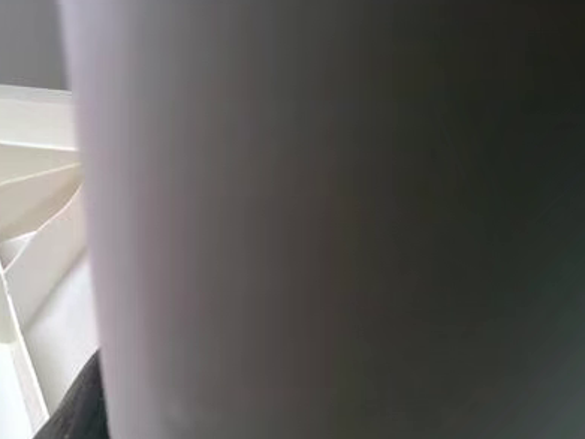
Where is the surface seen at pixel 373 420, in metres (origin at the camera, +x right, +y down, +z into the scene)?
(0.009, 0.023, 0.069)

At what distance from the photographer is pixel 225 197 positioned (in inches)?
2.44

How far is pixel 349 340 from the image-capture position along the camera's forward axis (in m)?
0.07

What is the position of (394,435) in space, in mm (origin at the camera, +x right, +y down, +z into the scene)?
(12, 25, 69)

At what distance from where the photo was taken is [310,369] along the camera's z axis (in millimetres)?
66

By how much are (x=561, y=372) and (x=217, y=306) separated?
1.54 inches

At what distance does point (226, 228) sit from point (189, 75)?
0.02 metres

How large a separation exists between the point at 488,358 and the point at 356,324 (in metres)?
0.01

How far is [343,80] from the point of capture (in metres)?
0.06

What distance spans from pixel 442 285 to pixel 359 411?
0.02m

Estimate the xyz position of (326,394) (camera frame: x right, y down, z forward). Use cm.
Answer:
(0.4, 2.0, 6.7)

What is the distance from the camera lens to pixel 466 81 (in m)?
0.06

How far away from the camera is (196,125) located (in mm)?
61

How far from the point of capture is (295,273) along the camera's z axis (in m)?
0.06

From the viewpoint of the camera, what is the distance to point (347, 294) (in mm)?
63

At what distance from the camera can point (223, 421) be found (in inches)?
2.73
